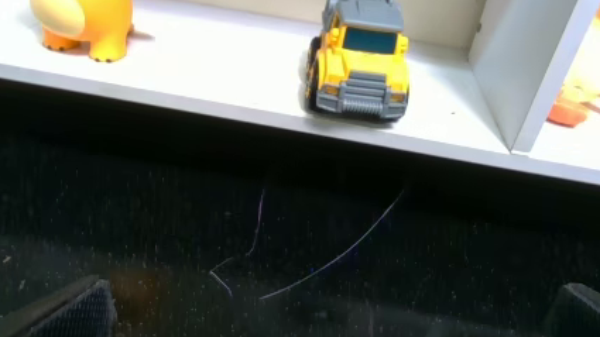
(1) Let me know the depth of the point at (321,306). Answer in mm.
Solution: 283 millimetres
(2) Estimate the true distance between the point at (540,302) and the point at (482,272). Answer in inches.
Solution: 1.6 inches
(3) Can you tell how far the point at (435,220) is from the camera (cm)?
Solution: 36.9 centimetres
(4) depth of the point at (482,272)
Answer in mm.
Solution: 325 millimetres
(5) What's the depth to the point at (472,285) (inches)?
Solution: 12.3 inches
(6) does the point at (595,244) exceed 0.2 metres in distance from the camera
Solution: yes
